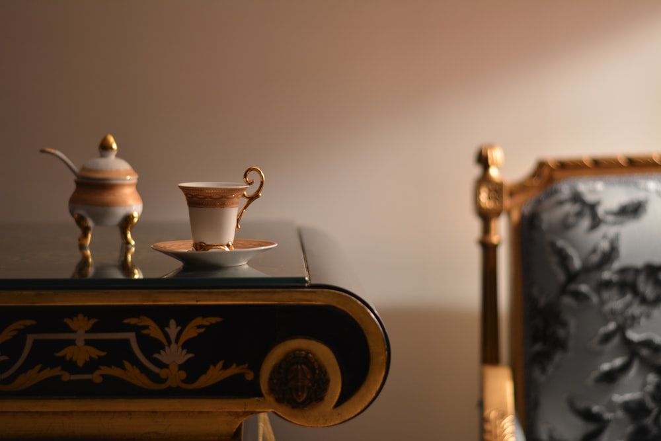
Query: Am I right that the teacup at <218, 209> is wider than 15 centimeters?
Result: no
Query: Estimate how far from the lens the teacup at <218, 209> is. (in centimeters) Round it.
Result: 101 centimeters
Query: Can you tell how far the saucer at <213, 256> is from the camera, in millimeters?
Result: 978 millimeters
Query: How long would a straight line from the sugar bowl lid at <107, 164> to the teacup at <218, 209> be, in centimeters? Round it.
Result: 17 centimeters
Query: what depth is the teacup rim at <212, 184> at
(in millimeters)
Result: 1060 millimeters
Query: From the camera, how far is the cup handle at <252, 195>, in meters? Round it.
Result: 1.07 meters
